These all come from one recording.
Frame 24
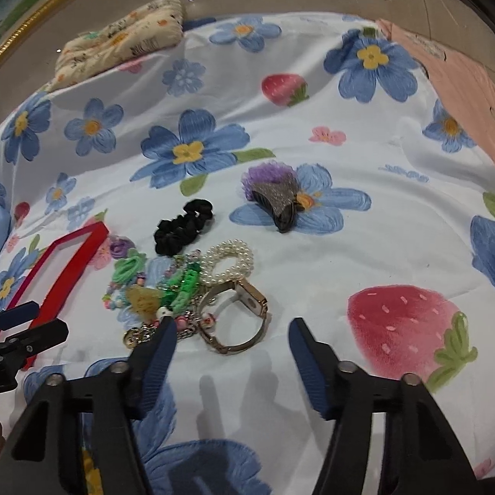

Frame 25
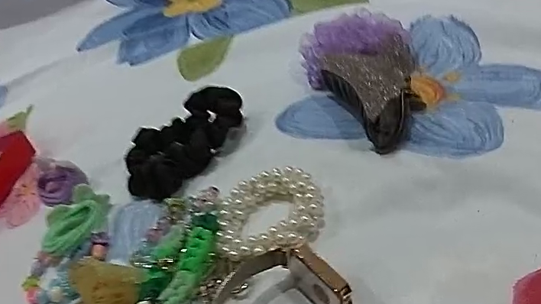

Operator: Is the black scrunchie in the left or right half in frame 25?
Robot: left
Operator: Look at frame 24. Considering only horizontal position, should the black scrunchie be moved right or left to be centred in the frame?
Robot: right
